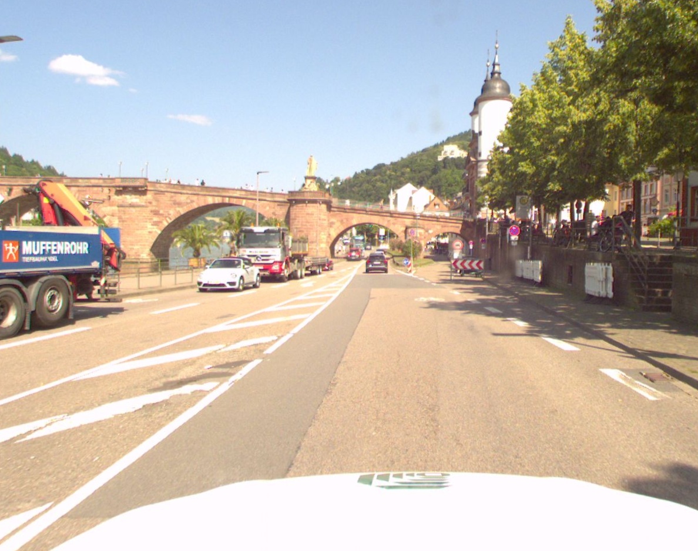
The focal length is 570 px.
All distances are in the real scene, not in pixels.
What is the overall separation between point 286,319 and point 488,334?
5125mm

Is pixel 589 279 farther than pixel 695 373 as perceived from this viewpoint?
Yes

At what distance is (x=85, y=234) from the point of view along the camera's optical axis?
1400 centimetres

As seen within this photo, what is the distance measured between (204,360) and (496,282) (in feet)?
67.0

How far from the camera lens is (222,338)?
10.3 meters

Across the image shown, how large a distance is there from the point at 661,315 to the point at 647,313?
0.40 meters

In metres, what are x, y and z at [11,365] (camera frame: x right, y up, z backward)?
(-4.64, -1.23, -8.41)

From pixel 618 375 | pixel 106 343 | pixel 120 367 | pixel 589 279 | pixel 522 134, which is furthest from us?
pixel 522 134

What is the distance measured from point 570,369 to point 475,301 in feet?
32.5

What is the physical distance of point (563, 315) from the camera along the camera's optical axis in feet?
41.9

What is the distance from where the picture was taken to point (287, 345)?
9.37 meters

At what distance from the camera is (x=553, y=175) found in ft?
76.3

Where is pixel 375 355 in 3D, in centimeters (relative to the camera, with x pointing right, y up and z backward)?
(43, -117, -857)

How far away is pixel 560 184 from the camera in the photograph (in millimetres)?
22151

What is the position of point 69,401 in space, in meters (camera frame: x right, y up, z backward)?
(-2.86, -1.28, -6.23)

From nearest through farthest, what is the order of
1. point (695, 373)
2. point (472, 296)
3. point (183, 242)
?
point (695, 373) < point (472, 296) < point (183, 242)

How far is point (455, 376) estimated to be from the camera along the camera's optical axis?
6.90 metres

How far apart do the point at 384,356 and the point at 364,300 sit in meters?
9.71

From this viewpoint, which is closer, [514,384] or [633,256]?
[514,384]

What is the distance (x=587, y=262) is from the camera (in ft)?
54.6

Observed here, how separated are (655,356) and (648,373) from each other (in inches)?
29.5

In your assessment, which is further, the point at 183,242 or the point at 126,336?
the point at 183,242

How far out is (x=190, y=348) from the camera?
946cm
